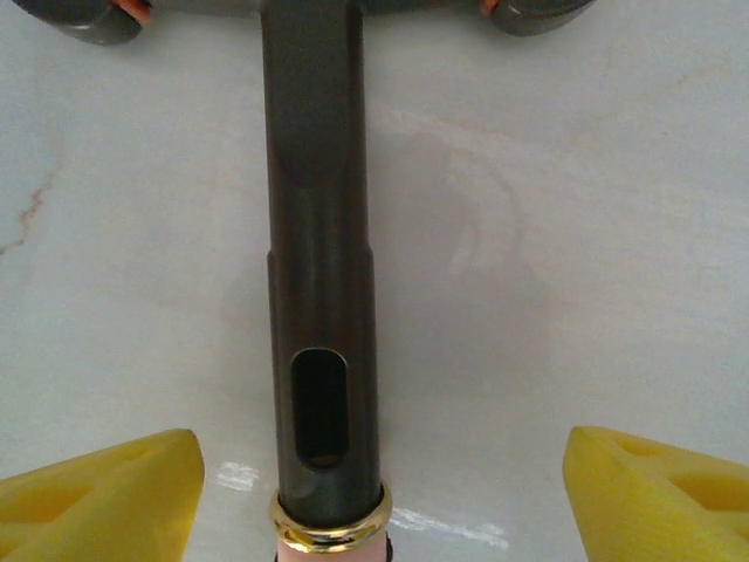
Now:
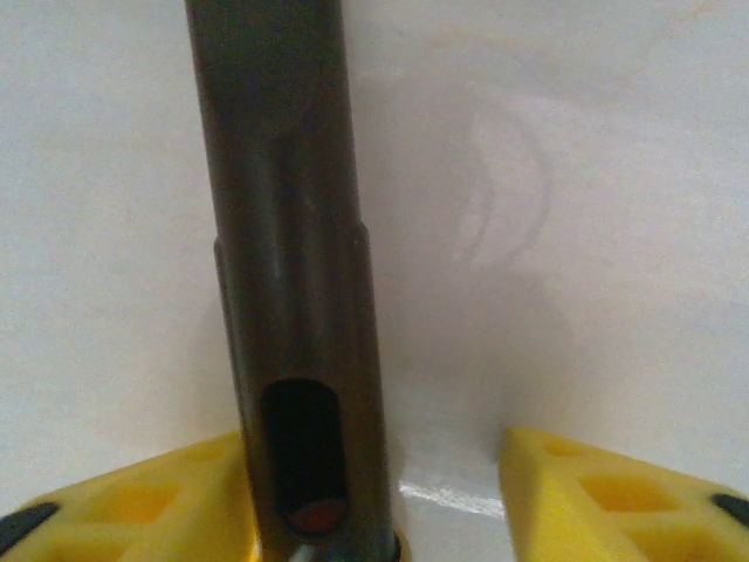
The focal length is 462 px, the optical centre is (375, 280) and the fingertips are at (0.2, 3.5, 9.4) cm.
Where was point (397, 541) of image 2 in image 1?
[382, 489]
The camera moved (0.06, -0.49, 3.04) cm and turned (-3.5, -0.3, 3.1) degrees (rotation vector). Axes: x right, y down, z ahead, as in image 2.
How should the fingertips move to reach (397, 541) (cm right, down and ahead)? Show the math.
In image 1: (382, 489)
Lens distortion: small
Corrected for the turn = (382, 489) rotated by (3.5, 0.3, -3.1) degrees = (394, 455)
Parallax in y = 455 - 541 = -86 px
Pixels from centre = 455 - 280 = 175 px
Depth = (focal length · move down - pixels from centre · move ahead) / parallax = (462 · (-0.49) - 175 · 3.04) / (-86) = (-226.38 - 532) / (-86) = -758.38 / (-86) = 8.8 cm
Right of the camera = (x - centre x) · depth / focal length = (397 - 375) · 8.8 / 462 = 0.4 cm
Down from the camera = (y - centre y) · depth / focal length = (541 - 280) · 8.8 / 462 = 5.0 cm
Offset = (right, down, depth) - fingertips = (0.4, 5.0, 8.8) - (0.2, 3.5, 9.4) = (0.2, 1.5, -0.6) cm
Between the fingers? maybe
